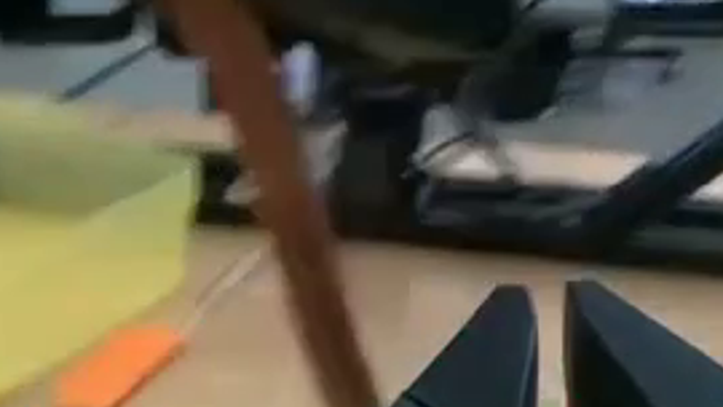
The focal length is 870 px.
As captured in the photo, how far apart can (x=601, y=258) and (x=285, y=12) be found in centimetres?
40.0

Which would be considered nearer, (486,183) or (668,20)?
(668,20)

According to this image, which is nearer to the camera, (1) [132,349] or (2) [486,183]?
(1) [132,349]

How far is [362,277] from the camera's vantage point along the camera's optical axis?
48.6cm

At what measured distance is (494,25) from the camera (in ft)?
0.57

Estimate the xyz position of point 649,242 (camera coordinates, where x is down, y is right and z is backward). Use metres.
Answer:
(0.023, 0.168, -0.493)

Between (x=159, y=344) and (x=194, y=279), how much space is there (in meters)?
0.07

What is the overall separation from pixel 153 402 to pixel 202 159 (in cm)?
19.5

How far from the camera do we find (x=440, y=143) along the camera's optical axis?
559mm

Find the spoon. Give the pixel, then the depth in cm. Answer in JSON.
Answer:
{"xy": [226, 46], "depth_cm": 12.8}

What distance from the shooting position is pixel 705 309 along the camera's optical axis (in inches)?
18.02

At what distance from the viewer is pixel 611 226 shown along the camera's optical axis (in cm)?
49.7

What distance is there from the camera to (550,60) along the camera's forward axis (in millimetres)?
193

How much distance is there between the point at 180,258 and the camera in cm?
50.1

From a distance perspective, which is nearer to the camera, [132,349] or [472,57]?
[472,57]

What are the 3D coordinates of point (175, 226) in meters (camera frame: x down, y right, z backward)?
(0.012, -0.102, -0.498)

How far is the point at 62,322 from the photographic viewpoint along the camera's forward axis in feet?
1.45
